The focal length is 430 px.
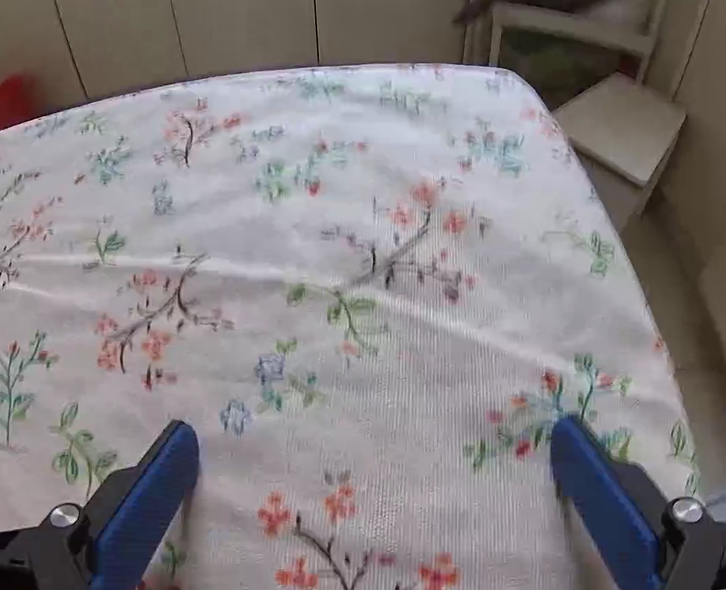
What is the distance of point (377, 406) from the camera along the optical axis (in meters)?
0.130

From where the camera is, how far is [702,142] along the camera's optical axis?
54.3 cm

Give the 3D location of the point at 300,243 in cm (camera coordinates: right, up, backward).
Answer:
(-2.5, 2.1, -17.1)

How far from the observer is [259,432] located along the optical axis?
0.126 meters

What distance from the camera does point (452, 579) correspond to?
9.8 centimetres

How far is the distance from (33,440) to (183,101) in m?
0.226

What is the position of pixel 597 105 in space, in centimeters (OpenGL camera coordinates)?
(38.3, 31.5, -57.7)

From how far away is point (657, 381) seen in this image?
13.1cm

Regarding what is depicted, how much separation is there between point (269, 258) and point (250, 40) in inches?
41.92

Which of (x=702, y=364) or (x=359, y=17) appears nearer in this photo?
(x=702, y=364)

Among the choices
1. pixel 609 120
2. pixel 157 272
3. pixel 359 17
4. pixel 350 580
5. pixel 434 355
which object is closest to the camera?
pixel 350 580

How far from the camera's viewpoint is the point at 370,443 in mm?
123

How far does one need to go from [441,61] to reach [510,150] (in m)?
0.977

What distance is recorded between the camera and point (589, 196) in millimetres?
189

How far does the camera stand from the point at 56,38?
845mm

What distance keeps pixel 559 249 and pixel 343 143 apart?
0.386 feet

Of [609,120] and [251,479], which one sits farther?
[609,120]

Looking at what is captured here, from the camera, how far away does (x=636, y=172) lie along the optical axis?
47.6 centimetres

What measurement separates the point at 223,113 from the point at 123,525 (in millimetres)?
232

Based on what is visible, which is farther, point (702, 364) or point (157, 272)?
point (702, 364)

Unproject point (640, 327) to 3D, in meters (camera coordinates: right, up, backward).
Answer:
(0.110, -0.012, -0.144)

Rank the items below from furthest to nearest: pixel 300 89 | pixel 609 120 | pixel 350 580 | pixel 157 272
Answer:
pixel 609 120 > pixel 300 89 > pixel 157 272 > pixel 350 580

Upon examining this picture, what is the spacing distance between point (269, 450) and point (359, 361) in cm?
4.1
